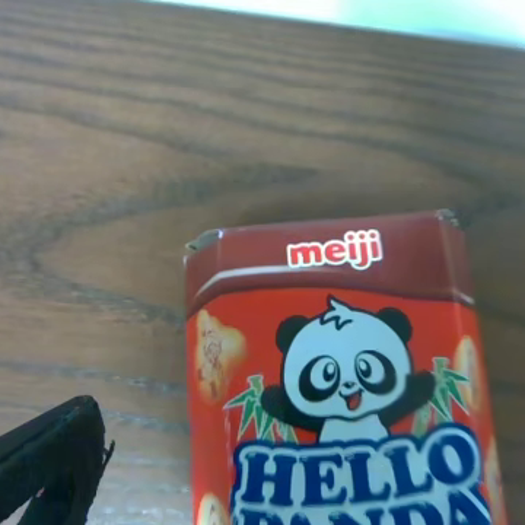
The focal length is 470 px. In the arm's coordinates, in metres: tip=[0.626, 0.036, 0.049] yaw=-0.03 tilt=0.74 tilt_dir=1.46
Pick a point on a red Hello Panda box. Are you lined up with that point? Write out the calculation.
Red Hello Panda box: at (337, 381)
Spot straight below the gripper: (320, 431)
Error right in the picture ≈ 0.004 m
Error up in the picture ≈ 0.011 m
Picture right, in the arm's axes = (cos(yaw), sin(yaw)) = (cos(-0.03), sin(-0.03)) = (1.000, -0.030)
Picture up, in the arm's axes = (-sin(yaw), cos(yaw)) = (0.030, 1.000)
Move = error right * picture right + error up * picture up = 0.004 * (1.000, -0.030) + 0.011 * (0.030, 1.000) = (0.004, 0.011) m
Target = tip + move = (0.626, 0.036) + (0.004, 0.011) = (0.630, 0.047) m
Length of the move = sqrt(0.004^2 + 0.011^2) = 0.012 m
Lined up (within 0.02 m)? 0.012 < 0.02, so yes
